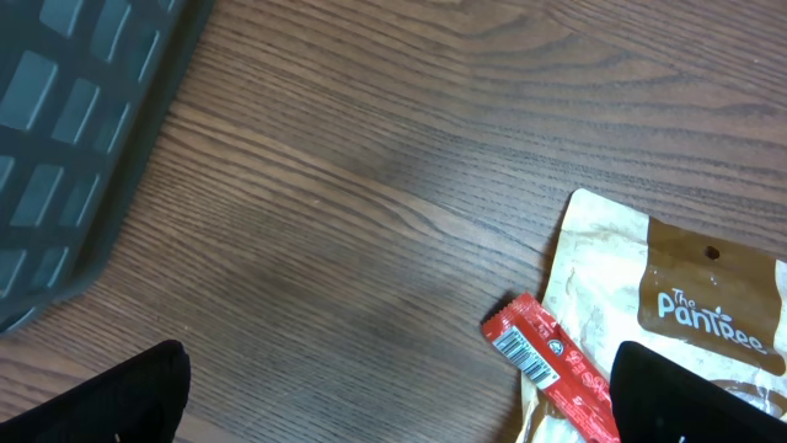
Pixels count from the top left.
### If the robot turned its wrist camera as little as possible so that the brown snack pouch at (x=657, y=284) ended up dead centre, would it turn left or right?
right

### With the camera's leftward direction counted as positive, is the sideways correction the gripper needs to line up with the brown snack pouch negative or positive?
negative

